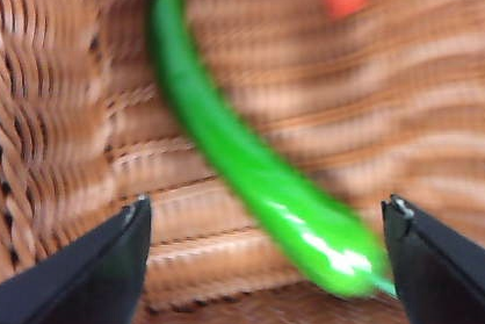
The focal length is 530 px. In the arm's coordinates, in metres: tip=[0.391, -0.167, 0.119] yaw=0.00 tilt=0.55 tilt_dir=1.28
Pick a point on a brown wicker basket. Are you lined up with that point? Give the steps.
Brown wicker basket: pixel (30, 60)
Where the gripper would land: (240, 207)
Offset right in the picture ≈ -0.073 m
Offset up in the picture ≈ 0.051 m
Picture right, in the arm's axes = (cos(yaw), sin(yaw)) = (cos(0.00), sin(0.00)) = (1.000, 0.000)
Picture up, in the arm's axes = (-sin(yaw), cos(yaw)) = (0.000, 1.000)
Move = offset right · picture right + offset up · picture up = -0.073 · (1.000, 0.000) + 0.051 · (0.000, 1.000) = (-0.073, 0.051) m
Goal = tip + move = (0.391, -0.167) + (-0.073, 0.051) = (0.318, -0.116) m
Distance to move = √((-0.073)² + 0.051²) = 0.089 m
Lined up (within 0.02 m)? 0.089 ≥ 0.02, so no
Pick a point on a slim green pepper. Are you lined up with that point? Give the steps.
Slim green pepper: pixel (244, 155)
Where the gripper would land: (240, 207)
Offset right in the picture ≈ 0.001 m
Offset up in the picture ≈ 0.020 m
Picture right, in the arm's axes = (cos(yaw), sin(yaw)) = (cos(0.00), sin(0.00)) = (1.000, 0.000)
Picture up, in the arm's axes = (-sin(yaw), cos(yaw)) = (0.000, 1.000)
Move = offset right · picture right + offset up · picture up = 0.001 · (1.000, 0.000) + 0.020 · (0.000, 1.000) = (0.001, 0.020) m
Goal = tip + move = (0.391, -0.167) + (0.001, 0.020) = (0.392, -0.147) m
Distance to move = √(0.001² + 0.020²) = 0.02002 m
Lined up (within 0.02 m)? 0.02002 ≥ 0.02, so no
